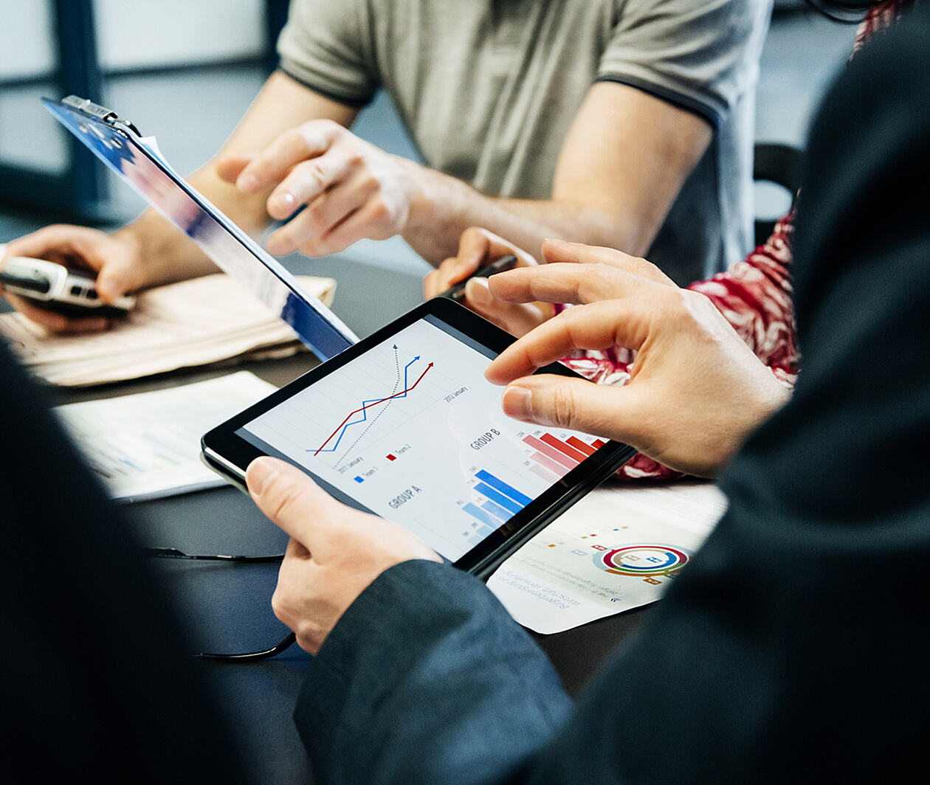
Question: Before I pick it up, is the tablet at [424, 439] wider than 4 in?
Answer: Yep

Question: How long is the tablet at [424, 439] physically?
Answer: around 9.3 in

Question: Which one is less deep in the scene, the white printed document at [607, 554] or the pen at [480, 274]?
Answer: The nearer one is the white printed document.

